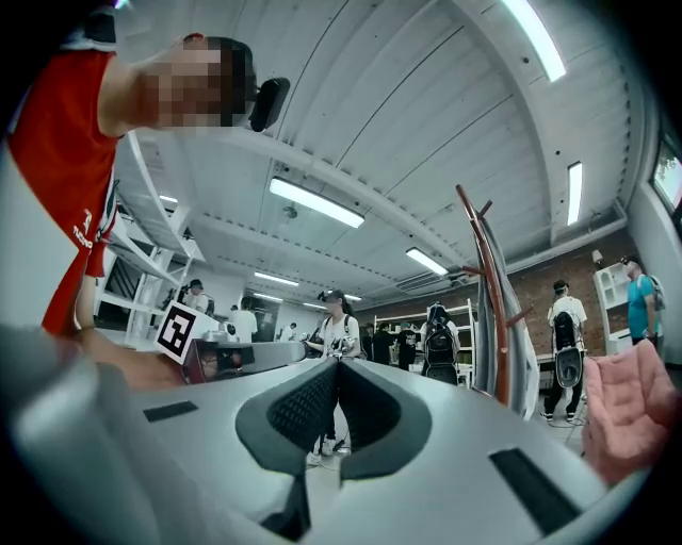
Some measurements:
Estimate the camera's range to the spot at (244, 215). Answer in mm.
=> Looks like 2603 mm.
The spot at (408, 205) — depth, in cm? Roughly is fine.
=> Estimated at 212 cm.
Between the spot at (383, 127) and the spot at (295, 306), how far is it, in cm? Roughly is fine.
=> Around 520 cm, point to point.
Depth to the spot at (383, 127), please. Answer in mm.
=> Maybe 1224 mm.
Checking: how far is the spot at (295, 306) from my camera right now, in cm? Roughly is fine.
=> About 532 cm from the camera.
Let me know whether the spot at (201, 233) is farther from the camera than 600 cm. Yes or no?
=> no
